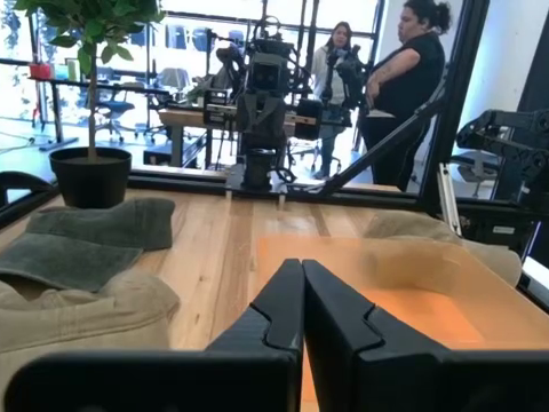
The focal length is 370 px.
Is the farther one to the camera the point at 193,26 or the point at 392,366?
the point at 193,26

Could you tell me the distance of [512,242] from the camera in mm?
812

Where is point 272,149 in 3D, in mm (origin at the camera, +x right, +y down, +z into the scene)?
(-4, -111, 731)

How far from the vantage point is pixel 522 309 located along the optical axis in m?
0.353

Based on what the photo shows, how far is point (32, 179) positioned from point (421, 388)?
28.66 inches

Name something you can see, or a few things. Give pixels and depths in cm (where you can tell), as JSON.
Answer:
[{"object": "green hat", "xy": [87, 234], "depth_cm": 44.5}, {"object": "tan hat", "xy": [52, 309]}]

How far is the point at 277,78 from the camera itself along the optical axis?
56.4cm

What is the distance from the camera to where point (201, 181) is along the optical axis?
79.8cm

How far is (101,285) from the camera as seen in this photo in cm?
40.3

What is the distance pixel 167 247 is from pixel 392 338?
1.627ft

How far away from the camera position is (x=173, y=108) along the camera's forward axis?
2004mm

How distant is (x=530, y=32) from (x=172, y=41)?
10.206ft

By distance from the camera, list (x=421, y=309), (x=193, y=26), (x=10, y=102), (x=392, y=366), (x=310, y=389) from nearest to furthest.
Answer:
(x=392, y=366) < (x=310, y=389) < (x=421, y=309) < (x=193, y=26) < (x=10, y=102)

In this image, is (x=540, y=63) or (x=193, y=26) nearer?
(x=540, y=63)

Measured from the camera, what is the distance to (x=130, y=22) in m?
0.510

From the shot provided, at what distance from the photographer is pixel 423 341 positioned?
6.1cm

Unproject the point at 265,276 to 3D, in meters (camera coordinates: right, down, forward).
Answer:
(-0.011, 0.085, 0.448)

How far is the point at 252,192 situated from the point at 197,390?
71.6cm
